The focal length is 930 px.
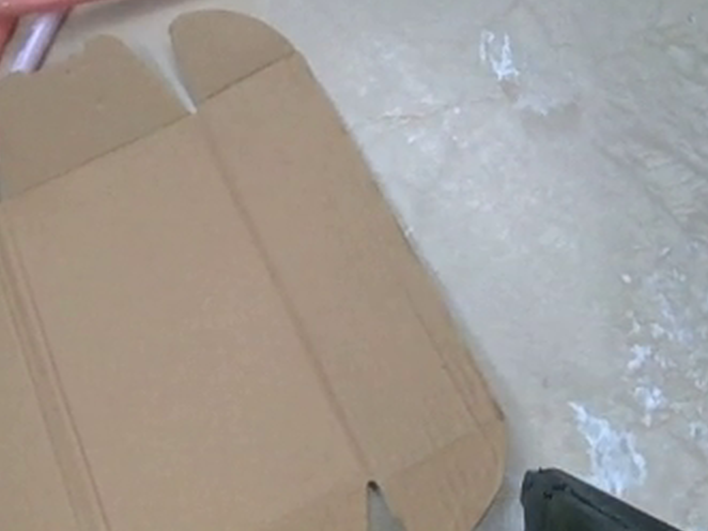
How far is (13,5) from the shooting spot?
40.5 centimetres

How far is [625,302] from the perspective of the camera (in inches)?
12.94

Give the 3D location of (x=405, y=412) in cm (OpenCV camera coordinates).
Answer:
(1.7, 5.1, 32.4)

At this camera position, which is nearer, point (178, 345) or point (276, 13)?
point (178, 345)

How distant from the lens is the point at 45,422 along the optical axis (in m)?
0.342

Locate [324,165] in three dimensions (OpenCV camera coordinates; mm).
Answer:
(-13, -39, 368)

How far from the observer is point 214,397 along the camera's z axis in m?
0.334

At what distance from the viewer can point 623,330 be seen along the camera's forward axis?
0.325 metres

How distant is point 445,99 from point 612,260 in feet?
0.298

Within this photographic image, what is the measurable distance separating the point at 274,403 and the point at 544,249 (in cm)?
11.1

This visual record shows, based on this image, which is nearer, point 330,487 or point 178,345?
point 330,487

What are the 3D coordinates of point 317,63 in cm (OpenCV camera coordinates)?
(-1.6, -8.4, 38.8)

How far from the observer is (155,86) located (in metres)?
0.395

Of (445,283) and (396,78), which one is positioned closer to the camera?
(445,283)

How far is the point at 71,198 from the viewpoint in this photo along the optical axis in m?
0.377

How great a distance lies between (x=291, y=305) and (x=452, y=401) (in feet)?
0.227

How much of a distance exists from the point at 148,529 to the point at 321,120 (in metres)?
0.172

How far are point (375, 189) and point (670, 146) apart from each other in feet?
0.353

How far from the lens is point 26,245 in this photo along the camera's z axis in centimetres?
37.2

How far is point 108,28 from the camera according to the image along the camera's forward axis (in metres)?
0.414

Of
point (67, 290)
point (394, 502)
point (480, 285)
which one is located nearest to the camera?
point (394, 502)

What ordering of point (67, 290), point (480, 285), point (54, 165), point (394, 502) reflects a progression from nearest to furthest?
point (394, 502), point (480, 285), point (67, 290), point (54, 165)

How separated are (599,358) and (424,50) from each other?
14.4cm
